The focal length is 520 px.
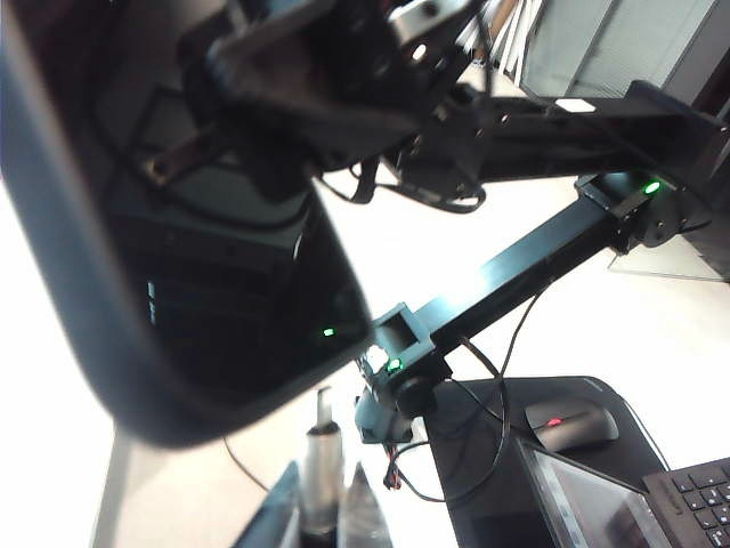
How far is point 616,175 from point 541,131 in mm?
152

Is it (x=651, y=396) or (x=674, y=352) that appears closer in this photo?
(x=651, y=396)

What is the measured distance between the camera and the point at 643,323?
2.387 metres

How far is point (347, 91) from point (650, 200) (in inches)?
15.76

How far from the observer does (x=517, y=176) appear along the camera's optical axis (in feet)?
1.252

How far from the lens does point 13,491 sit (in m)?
0.403

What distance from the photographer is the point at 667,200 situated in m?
0.464

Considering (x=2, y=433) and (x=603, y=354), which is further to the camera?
(x=603, y=354)

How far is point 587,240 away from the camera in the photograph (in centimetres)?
48.7

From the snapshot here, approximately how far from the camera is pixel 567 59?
392.2cm

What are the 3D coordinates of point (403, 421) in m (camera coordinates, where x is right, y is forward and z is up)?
(0.029, 0.528, -0.149)

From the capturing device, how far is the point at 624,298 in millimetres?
2529

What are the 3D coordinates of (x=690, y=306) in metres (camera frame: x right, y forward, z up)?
(1.615, 2.662, -0.159)

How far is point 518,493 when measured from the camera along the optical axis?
53.7cm

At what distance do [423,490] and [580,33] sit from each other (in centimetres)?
406.6

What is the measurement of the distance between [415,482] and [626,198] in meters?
0.337

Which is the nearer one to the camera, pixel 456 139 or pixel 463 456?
pixel 456 139

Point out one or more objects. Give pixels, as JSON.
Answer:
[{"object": "phone", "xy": [170, 284]}]
